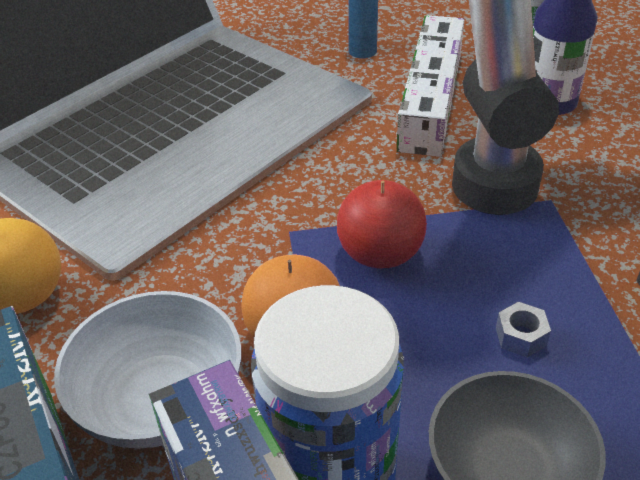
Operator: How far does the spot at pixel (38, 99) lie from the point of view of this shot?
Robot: roughly 74.9 centimetres
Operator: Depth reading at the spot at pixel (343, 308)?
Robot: roughly 39.8 centimetres
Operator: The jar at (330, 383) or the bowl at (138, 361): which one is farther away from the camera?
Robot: the bowl
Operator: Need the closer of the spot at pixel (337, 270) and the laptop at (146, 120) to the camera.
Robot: the spot at pixel (337, 270)
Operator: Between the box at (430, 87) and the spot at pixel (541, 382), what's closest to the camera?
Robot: the spot at pixel (541, 382)
